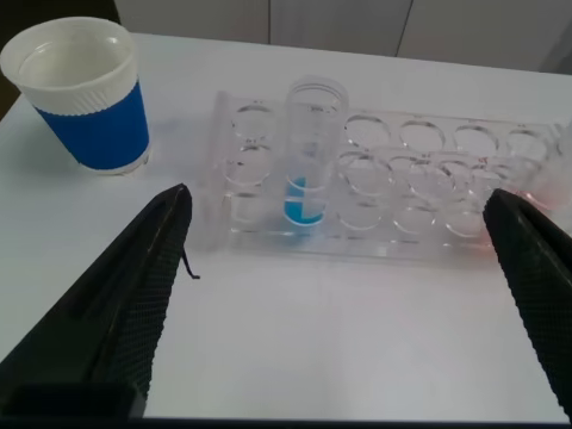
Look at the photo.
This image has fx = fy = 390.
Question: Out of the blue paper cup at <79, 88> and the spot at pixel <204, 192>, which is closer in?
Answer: blue paper cup at <79, 88>

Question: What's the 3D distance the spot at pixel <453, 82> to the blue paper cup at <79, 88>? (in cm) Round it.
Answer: 34

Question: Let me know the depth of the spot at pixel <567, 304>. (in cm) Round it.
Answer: 8

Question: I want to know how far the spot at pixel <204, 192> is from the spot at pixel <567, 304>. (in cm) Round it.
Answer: 26

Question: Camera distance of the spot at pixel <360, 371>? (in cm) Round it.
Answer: 23

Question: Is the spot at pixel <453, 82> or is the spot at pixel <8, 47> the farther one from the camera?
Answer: spot at pixel <453, 82>

